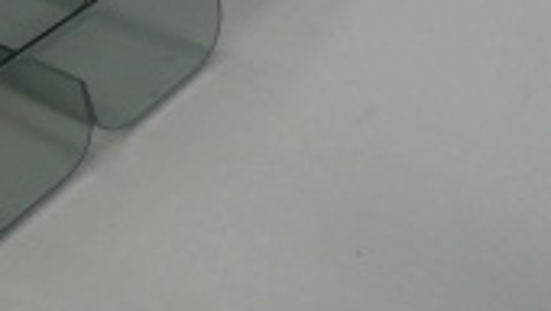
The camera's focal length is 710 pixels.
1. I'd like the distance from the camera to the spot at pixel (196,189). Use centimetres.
19.4
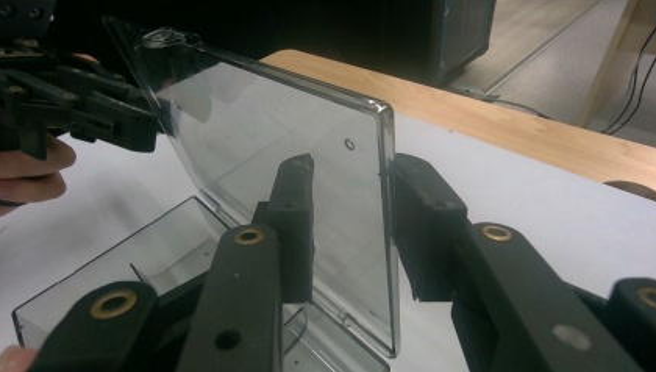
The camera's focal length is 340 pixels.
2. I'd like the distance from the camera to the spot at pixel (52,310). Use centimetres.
20.8
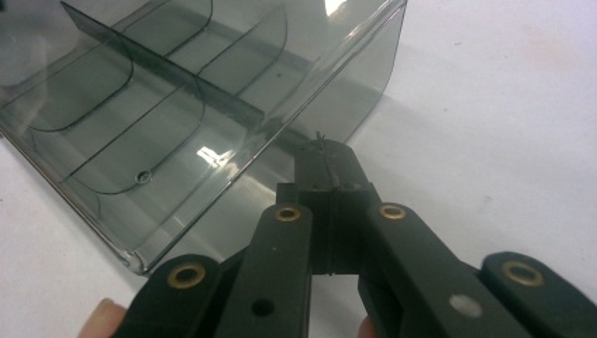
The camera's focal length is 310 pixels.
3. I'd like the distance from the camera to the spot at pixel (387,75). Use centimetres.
15.2
